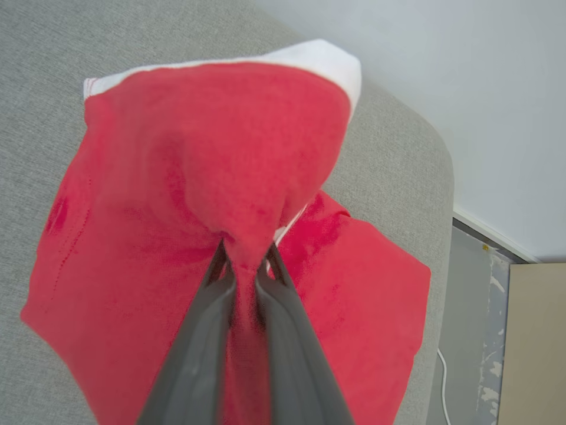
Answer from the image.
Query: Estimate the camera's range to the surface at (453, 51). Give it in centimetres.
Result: Roughly 43.0 cm.
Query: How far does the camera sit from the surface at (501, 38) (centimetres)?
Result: Its depth is about 39.7 cm.
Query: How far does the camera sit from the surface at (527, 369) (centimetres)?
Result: About 70.7 cm from the camera.
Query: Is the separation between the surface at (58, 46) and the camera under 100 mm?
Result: no
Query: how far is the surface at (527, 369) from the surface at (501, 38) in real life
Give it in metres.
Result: My estimate is 0.755 m.
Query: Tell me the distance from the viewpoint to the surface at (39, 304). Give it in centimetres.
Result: Depth: 15.4 cm.
